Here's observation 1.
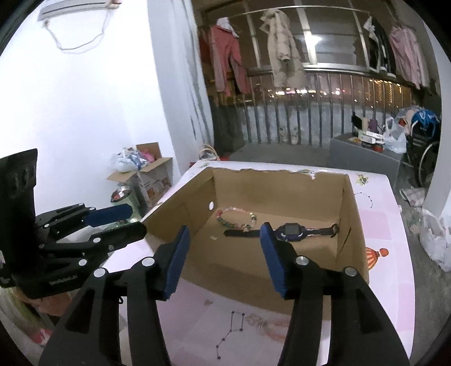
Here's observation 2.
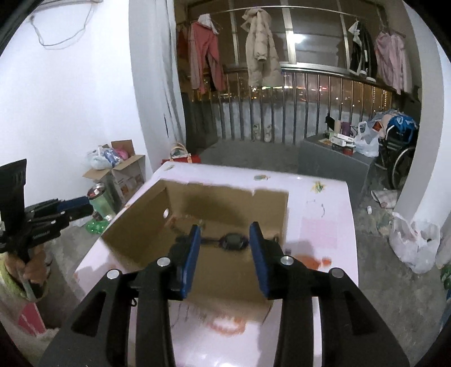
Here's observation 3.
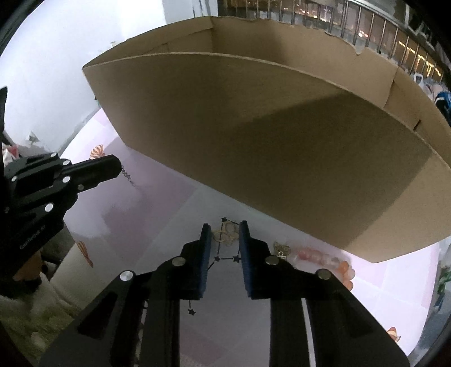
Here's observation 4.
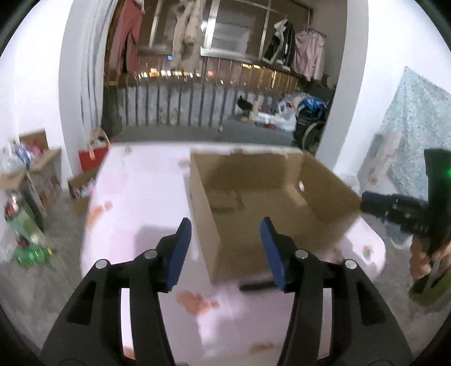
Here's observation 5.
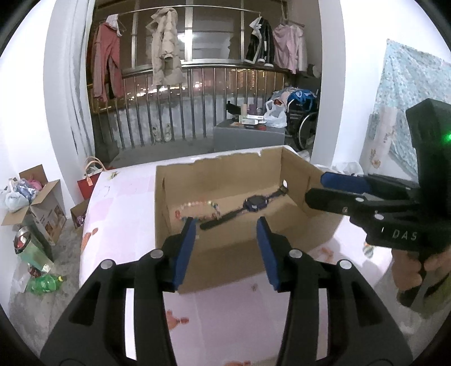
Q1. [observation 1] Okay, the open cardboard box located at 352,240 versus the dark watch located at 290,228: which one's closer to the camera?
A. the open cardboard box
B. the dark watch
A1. A

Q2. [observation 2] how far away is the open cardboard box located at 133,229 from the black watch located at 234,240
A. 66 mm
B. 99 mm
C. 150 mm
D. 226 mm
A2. D

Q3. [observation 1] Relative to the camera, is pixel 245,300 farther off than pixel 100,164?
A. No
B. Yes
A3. A

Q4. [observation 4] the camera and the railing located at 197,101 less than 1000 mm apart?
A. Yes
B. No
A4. B

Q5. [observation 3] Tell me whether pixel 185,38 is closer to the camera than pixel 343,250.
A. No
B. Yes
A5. A

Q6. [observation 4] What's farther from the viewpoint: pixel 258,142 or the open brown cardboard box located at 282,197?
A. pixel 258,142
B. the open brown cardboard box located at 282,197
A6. A

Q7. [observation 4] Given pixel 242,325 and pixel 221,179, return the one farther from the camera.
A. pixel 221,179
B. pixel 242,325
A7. A

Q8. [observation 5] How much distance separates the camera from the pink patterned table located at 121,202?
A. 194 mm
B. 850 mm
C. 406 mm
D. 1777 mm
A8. C

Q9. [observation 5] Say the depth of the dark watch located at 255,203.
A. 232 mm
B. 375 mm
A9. B

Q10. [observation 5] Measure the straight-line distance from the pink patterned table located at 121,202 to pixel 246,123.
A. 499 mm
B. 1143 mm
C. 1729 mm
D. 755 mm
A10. B

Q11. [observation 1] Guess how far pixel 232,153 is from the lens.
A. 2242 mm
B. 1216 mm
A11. A

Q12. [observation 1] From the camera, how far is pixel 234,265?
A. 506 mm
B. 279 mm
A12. B

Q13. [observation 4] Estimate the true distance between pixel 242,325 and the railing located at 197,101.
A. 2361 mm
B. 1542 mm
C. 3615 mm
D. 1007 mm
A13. A

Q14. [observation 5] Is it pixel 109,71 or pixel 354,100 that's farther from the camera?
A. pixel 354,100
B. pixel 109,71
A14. B

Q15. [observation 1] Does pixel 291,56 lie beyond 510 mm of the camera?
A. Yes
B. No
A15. A

